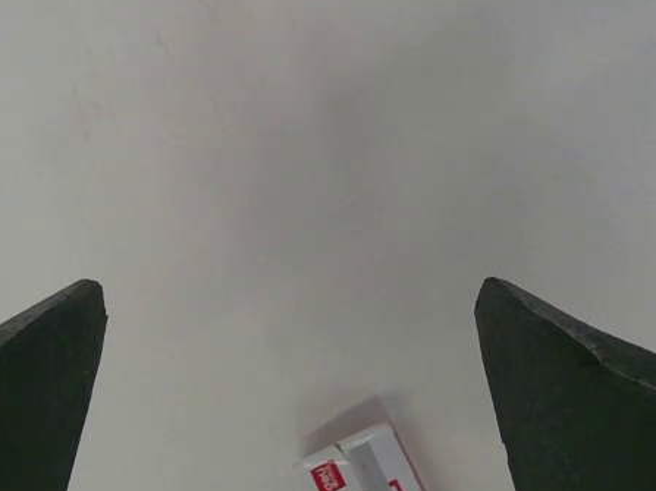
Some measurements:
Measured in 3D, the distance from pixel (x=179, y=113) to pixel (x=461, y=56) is 137 millimetres.
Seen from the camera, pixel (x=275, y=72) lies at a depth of 298 millimetres.
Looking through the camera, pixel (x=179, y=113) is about 308 millimetres away.
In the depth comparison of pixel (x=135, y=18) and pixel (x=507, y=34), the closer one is pixel (x=507, y=34).
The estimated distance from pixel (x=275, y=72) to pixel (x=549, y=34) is 123 millimetres.
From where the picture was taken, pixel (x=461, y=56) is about 272 millimetres away.
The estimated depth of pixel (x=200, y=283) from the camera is 276 millimetres.
